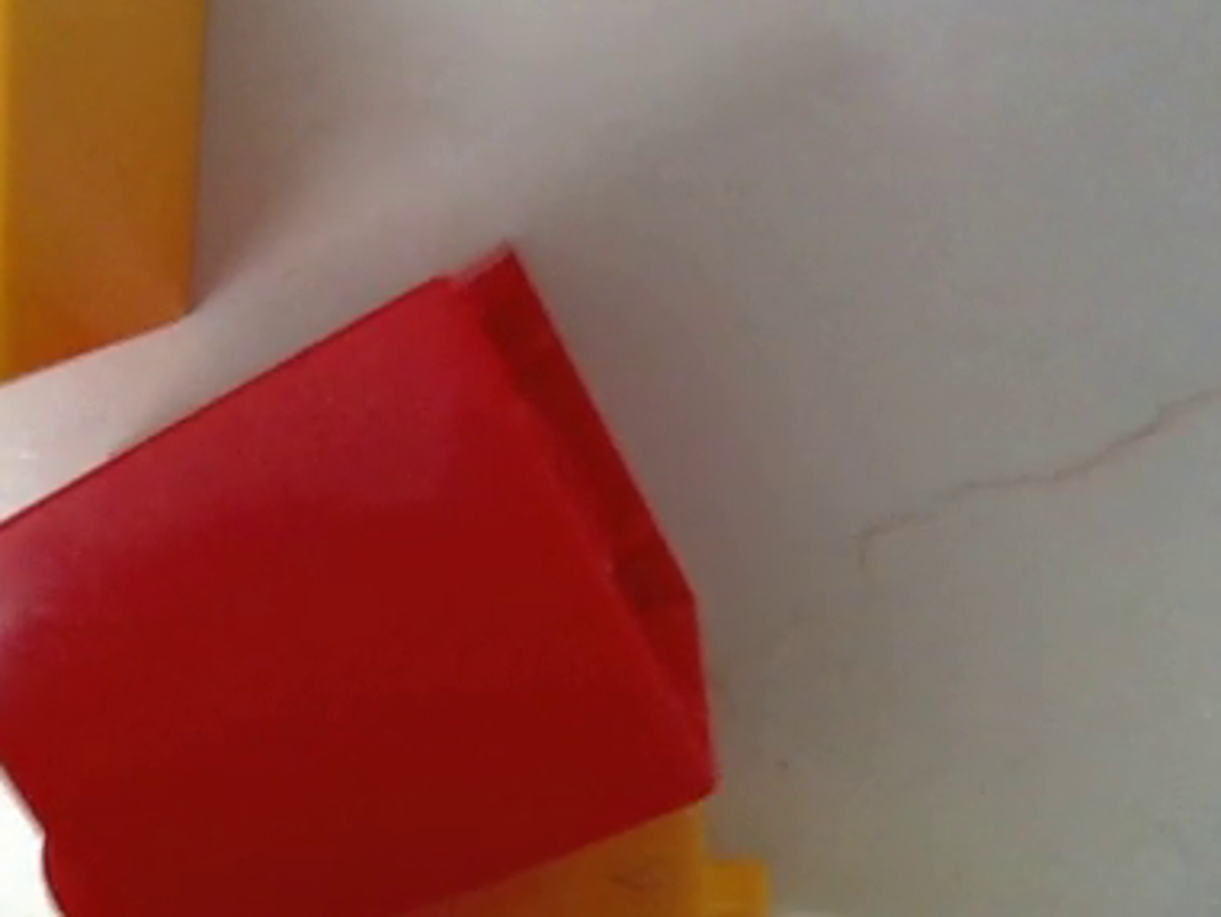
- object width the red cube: 1.2 inches
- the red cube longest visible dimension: 1.8 inches
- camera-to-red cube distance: 2.8 inches
